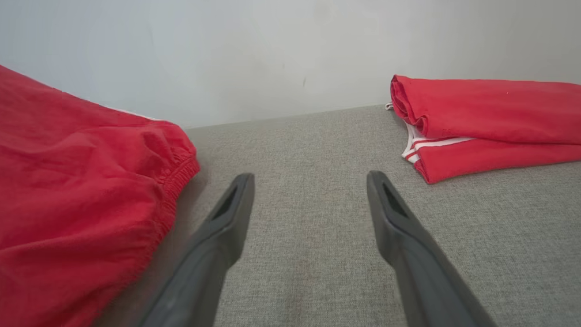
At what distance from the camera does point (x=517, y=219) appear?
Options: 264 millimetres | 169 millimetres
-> 169 millimetres
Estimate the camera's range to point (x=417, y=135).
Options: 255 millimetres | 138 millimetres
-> 255 millimetres
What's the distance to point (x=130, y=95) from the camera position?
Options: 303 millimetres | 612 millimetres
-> 612 millimetres
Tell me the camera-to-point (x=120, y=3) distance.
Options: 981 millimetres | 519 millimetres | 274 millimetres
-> 519 millimetres
